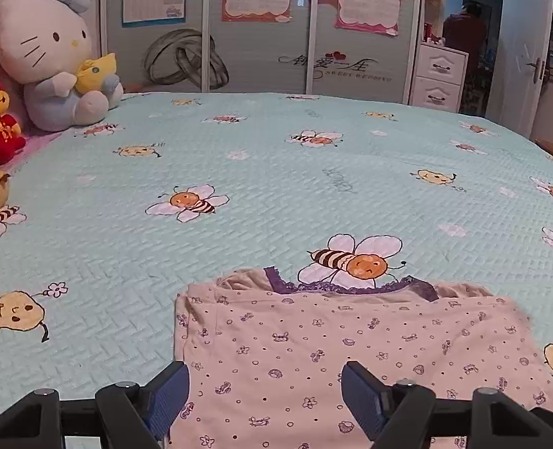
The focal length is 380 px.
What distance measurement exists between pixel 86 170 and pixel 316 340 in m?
0.673

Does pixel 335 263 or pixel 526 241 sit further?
pixel 526 241

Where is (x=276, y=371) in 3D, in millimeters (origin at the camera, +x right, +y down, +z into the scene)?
(1, 141, 341)

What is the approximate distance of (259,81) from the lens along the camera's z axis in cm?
237.4

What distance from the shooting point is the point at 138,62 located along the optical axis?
222.3 centimetres

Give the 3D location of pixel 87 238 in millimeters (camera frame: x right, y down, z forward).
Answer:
(-298, 15, 539)

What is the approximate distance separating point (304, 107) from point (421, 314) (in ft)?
3.547

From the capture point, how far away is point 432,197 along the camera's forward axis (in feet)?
2.454

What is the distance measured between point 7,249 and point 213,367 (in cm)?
42.7

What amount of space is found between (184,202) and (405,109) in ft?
3.944

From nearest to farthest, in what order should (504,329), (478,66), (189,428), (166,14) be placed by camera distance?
1. (189,428)
2. (504,329)
3. (166,14)
4. (478,66)

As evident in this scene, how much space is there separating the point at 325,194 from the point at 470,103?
337.0 cm

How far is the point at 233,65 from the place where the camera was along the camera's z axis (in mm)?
2309

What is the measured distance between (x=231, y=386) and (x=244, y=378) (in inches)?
0.62

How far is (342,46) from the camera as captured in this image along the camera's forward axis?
7.358 ft

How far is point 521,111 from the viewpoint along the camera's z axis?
2.438 meters

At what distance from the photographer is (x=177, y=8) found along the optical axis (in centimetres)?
206.7

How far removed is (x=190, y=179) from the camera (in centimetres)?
73.8

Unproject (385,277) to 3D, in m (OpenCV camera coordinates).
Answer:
(0.150, 0.071, 0.497)

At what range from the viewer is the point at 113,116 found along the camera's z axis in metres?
1.210

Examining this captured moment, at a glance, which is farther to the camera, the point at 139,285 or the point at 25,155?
the point at 25,155

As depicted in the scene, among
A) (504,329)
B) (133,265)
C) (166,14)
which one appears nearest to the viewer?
(504,329)

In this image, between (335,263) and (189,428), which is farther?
(335,263)
